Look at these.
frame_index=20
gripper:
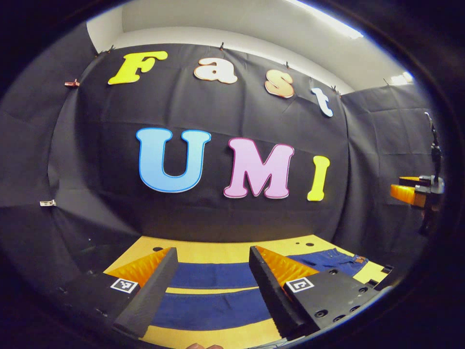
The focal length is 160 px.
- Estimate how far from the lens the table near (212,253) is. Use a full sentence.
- The scene depth at the table near (212,253) is 26.0 inches.
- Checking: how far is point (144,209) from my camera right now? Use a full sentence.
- Point (144,209) sits 25.3 inches from the camera.
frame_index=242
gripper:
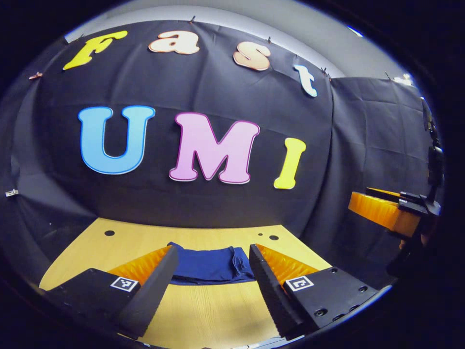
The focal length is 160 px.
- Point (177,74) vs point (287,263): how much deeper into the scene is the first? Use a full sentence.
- The difference in camera distance, point (177,74) minus point (287,263), is 10.7 inches.
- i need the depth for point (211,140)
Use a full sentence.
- The camera is separated from point (211,140) by 18.3 inches.
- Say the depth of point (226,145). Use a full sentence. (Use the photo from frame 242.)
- From the lens, point (226,145) is about 19.2 inches away.
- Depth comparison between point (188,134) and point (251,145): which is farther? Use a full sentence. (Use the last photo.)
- Checking point (188,134) against point (251,145), the farther from the camera turns out to be point (251,145).
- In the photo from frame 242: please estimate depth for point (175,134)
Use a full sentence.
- Relative to the camera, point (175,134) sits at a depth of 17.0 inches.
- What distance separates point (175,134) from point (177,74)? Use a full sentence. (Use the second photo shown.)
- In the real scene, point (175,134) and point (177,74) are separated by 9.0 inches, point to point.
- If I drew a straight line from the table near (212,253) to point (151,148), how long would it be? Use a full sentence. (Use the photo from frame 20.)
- The distance from the table near (212,253) to point (151,148) is 24.8 inches.
